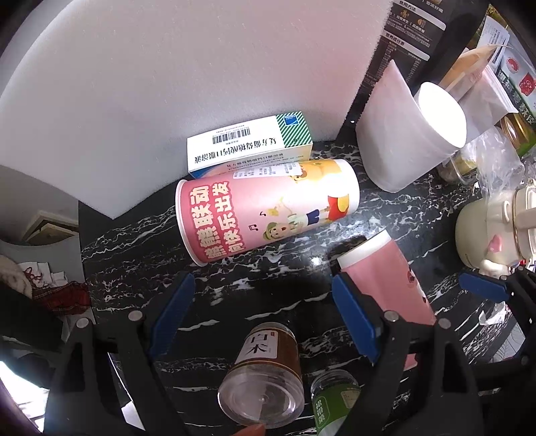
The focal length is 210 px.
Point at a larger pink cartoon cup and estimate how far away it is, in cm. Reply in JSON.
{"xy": [227, 214], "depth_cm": 16.7}
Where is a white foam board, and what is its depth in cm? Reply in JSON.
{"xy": [107, 97], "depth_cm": 10.0}
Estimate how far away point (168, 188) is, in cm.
26.7
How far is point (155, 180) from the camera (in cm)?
24.1
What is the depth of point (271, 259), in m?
0.24
